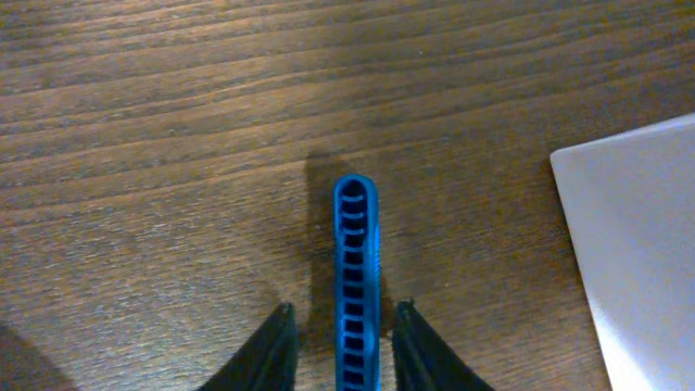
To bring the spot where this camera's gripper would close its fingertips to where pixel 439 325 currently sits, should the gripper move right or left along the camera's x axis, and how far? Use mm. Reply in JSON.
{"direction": "right", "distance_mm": 28}

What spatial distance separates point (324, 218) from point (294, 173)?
0.051 ft

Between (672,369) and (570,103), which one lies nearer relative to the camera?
(672,369)

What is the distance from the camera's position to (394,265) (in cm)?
10.3

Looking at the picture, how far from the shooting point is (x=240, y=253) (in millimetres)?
100

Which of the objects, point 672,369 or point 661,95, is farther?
point 661,95

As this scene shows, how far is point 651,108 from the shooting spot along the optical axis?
11.2cm

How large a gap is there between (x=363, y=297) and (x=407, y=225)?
0.083 feet

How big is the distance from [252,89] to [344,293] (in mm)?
63

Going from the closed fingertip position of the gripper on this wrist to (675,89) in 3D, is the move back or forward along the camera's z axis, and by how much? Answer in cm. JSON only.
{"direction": "forward", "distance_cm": 1.8}

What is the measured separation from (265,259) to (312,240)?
0.014 metres

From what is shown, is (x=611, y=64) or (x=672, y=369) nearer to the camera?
(x=672, y=369)

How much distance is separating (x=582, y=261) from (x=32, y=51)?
169 millimetres

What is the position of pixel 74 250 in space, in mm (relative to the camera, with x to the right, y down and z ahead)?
(-75, 15, 96)

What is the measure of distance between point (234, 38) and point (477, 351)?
0.117m

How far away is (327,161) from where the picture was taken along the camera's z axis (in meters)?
0.103

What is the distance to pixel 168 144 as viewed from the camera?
99mm

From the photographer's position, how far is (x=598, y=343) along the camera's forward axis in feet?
0.354

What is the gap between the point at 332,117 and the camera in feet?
0.339

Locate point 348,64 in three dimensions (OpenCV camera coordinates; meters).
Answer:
(0.000, -0.039, 0.104)

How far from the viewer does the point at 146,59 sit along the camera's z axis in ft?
0.326

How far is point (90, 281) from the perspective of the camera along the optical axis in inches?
3.79

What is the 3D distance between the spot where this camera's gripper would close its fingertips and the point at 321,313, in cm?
0.9

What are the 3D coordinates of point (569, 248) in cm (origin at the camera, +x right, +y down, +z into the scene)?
(6.8, 1.6, 10.8)

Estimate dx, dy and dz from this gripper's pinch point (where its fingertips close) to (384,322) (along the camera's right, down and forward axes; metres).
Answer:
(0.012, 0.003, 0.007)
